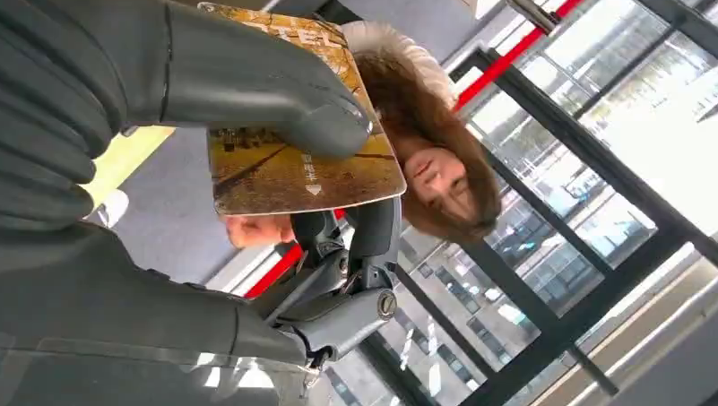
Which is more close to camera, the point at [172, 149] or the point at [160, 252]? the point at [172, 149]
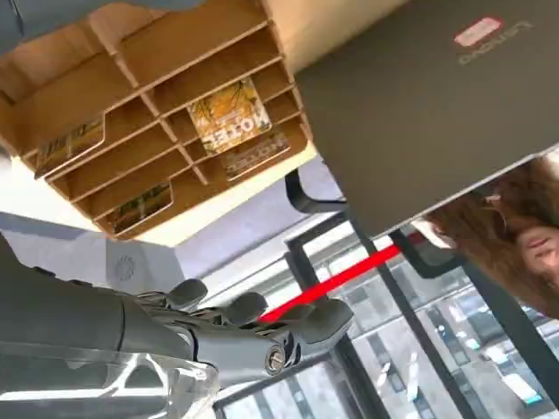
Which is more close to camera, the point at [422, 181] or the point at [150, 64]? the point at [150, 64]
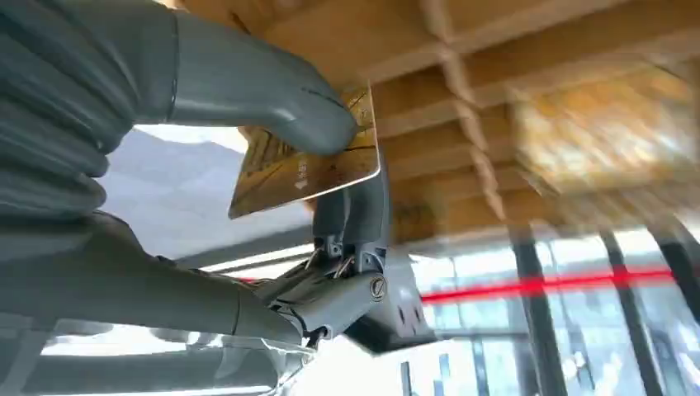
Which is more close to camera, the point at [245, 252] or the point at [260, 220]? the point at [260, 220]
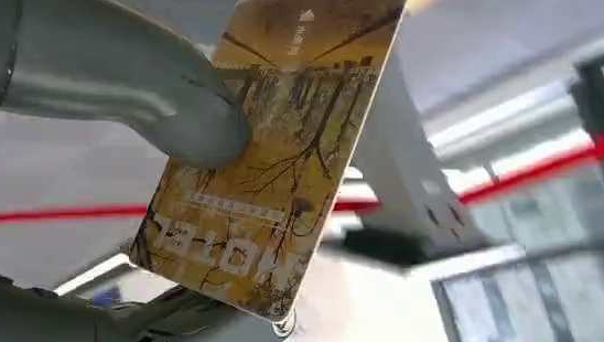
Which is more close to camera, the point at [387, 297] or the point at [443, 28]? the point at [443, 28]
